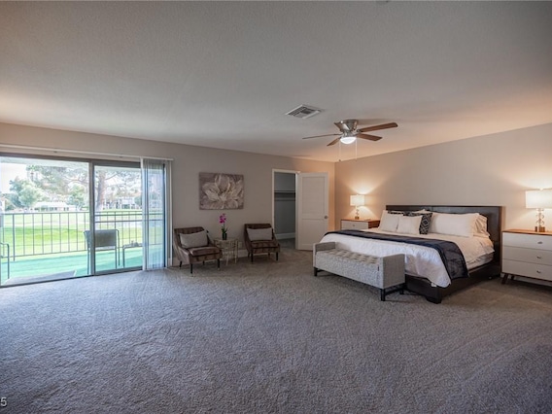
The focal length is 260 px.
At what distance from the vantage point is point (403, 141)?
4949 mm

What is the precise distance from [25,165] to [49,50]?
2973 millimetres

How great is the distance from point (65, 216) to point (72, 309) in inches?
94.8

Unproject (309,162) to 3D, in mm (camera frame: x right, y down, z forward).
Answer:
(861, -1165, 6848)

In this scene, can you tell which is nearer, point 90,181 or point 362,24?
point 362,24

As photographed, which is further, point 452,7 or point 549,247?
point 549,247

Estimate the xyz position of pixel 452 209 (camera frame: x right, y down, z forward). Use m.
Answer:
(3.22, 0.05, 4.89)

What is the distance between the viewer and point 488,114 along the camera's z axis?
348cm

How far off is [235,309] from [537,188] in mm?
4761

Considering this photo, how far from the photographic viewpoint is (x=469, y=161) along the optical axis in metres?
4.75

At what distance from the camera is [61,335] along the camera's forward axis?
2320 mm

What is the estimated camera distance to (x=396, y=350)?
7.22ft

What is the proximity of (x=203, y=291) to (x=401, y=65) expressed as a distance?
3.44m

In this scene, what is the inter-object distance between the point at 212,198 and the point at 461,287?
14.3 feet

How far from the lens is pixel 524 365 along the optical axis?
204 centimetres

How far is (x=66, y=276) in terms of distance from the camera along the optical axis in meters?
4.08

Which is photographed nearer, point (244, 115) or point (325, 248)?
point (244, 115)

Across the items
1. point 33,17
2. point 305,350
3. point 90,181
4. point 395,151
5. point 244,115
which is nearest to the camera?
point 33,17

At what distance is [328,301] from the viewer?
127 inches

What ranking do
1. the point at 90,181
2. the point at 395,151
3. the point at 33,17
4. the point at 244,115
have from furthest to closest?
the point at 395,151 → the point at 90,181 → the point at 244,115 → the point at 33,17

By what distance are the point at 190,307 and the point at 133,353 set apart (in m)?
0.95

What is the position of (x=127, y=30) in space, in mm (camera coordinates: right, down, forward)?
(-1000, -1184, 1676)

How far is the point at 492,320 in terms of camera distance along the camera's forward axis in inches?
110
